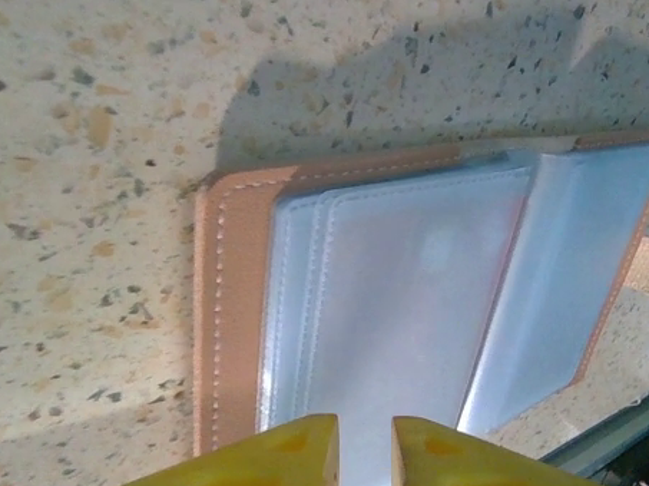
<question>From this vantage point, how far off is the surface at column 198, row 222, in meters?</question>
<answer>It's 0.092 meters away.</answer>
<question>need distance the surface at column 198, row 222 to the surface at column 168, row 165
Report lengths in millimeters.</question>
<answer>I'd say 10 millimeters.</answer>
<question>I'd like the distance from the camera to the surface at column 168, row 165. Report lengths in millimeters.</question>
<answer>It's 90 millimeters away.</answer>
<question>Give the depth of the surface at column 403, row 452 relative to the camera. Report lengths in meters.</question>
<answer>Close to 0.076 meters.</answer>
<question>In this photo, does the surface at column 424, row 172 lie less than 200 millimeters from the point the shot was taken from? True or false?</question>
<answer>True</answer>
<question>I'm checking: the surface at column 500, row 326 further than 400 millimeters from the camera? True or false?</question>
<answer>False</answer>
